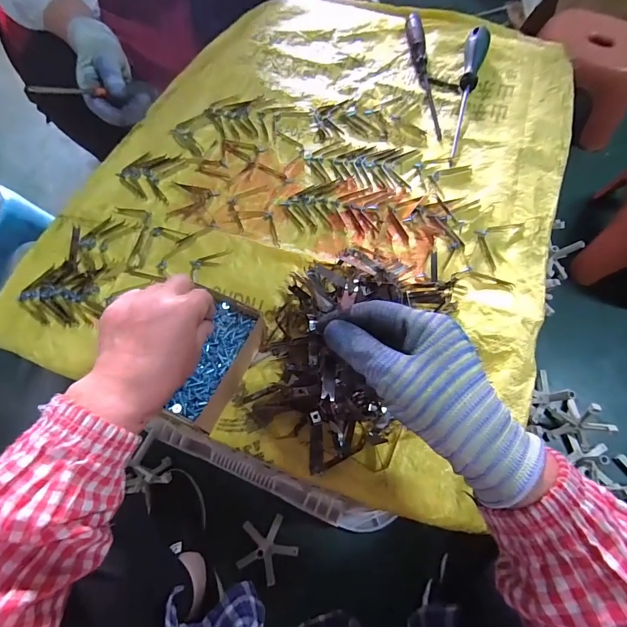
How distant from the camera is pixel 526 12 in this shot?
1230 millimetres

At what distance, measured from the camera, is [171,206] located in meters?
0.498

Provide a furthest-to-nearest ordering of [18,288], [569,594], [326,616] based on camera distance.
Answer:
[326,616], [18,288], [569,594]

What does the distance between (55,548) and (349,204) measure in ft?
1.451

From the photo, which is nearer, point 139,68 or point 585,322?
point 139,68

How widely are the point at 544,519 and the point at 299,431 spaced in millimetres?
219

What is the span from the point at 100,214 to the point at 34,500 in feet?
1.207

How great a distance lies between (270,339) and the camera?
0.429 metres

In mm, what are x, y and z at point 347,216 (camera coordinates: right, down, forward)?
(43, -124, 491)

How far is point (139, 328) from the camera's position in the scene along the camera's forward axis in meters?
0.294

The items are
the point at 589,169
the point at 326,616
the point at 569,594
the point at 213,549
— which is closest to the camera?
the point at 569,594

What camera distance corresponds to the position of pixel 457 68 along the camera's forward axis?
58.4 centimetres

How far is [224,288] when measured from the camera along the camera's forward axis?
454 mm

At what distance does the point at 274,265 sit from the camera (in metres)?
0.453

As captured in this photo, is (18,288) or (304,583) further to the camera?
(304,583)

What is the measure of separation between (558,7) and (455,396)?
1.281m

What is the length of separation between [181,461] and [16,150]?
1060 millimetres

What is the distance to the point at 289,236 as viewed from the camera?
489mm

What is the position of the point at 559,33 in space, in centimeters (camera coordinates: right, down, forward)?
(63.0, -71.8, 97.9)

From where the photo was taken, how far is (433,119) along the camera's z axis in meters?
0.549

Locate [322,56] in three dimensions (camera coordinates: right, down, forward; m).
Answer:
(0.014, -0.404, 0.602)

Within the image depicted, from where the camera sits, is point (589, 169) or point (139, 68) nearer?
point (139, 68)

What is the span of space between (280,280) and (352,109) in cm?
29.3
